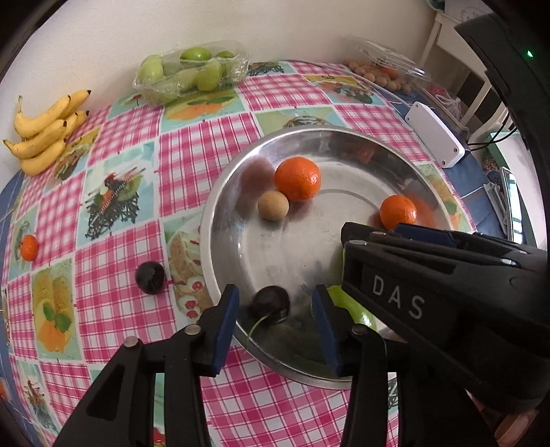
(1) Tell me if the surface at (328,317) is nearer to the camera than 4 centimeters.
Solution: No.
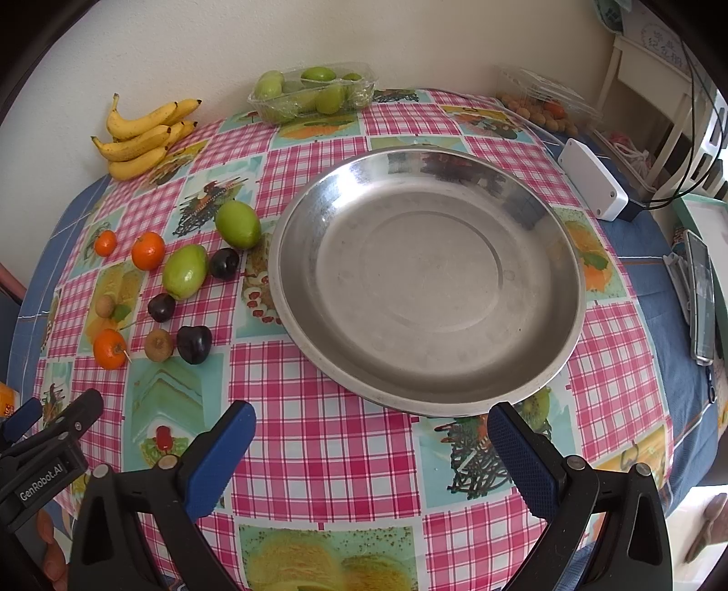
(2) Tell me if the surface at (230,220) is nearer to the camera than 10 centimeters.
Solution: No.
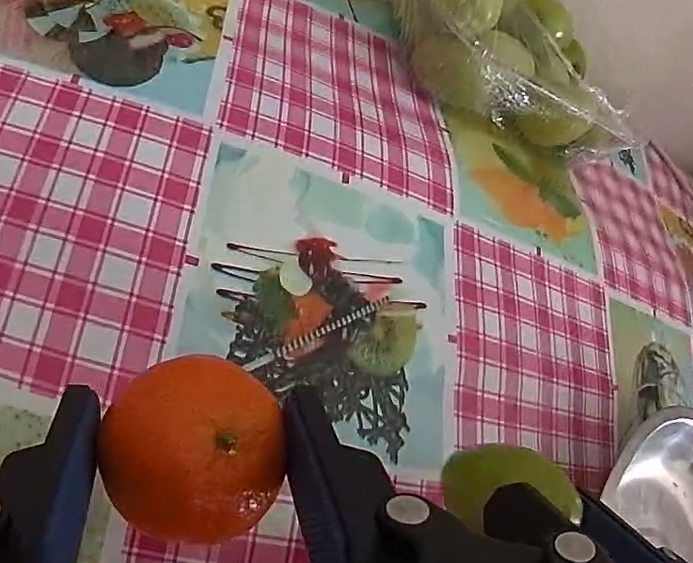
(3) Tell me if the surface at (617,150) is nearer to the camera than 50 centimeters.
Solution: Yes.
